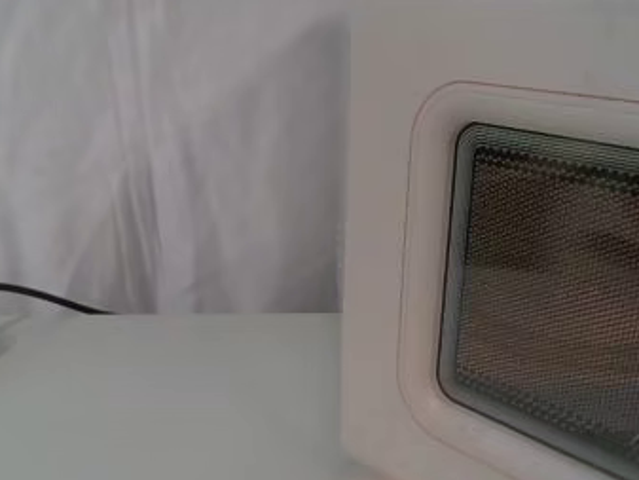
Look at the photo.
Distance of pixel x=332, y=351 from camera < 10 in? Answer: no
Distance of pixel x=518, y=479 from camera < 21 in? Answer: yes
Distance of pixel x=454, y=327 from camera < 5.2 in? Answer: no
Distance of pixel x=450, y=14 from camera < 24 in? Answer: yes
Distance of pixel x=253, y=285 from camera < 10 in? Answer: no
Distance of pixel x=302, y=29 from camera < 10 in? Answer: no
